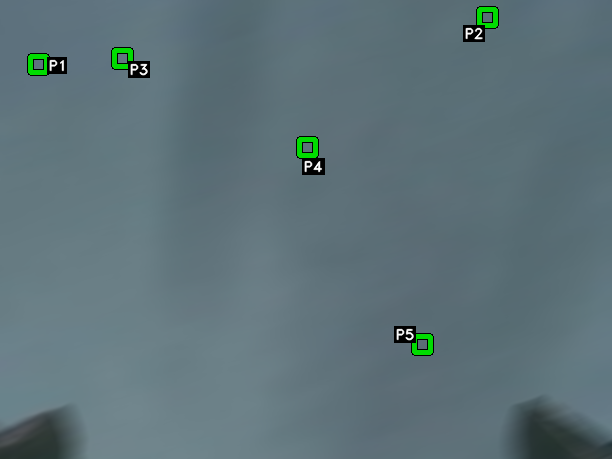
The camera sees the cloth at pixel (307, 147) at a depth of 293 millimeters.
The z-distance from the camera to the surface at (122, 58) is 286 millimeters.
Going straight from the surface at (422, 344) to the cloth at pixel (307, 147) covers 87 millimeters.
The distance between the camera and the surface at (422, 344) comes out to 301 millimeters.
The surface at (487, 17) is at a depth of 294 millimeters.
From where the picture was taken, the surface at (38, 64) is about 285 millimeters away.
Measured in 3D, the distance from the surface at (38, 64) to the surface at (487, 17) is 162 millimeters.
